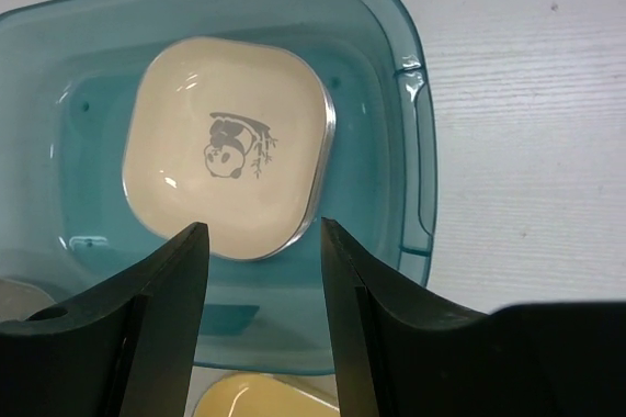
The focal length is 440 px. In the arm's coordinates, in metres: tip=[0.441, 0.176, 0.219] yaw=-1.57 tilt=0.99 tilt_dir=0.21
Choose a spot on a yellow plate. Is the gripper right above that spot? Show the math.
Yellow plate: at (266, 407)
Spot straight below the gripper: (351, 217)
Gap right in the image ≈ -0.073 m
Gap up in the image ≈ -0.151 m
Image right, in the arm's axes = (cos(yaw), sin(yaw)) = (cos(-1.57), sin(-1.57)) = (0.001, -1.000)
Image up, in the arm's axes = (-sin(yaw), cos(yaw)) = (1.000, 0.001)
Move = gap right × image right + gap up × image up = -0.073 × (0.001, -1.000) + (-0.151) × (1.000, 0.001) = (-0.151, 0.073) m
Goal = tip + move = (0.441, 0.176) + (-0.151, 0.073) = (0.290, 0.249) m
Distance to move = √((-0.151)² + 0.073²) = 0.168 m
Lined up (within 0.02 m)? 0.168 ≥ 0.02, so no
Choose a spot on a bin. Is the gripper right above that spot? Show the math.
Bin: at (36, 72)
Spot straight below the gripper: (351, 217)
Gap right in the image ≈ -0.260 m
Gap up in the image ≈ 0.128 m
Image right, in the arm's axes = (cos(yaw), sin(yaw)) = (cos(-1.57), sin(-1.57)) = (0.001, -1.000)
Image up, in the arm's axes = (-sin(yaw), cos(yaw)) = (1.000, 0.001)
Move = gap right × image right + gap up × image up = -0.260 × (0.001, -1.000) + 0.128 × (1.000, 0.001) = (0.128, 0.260) m
Goal = tip + move = (0.441, 0.176) + (0.128, 0.260) = (0.569, 0.436) m
Distance to move = √(0.128² + 0.260²) = 0.290 m
Lined up (within 0.02 m)? 0.290 ≥ 0.02, so no
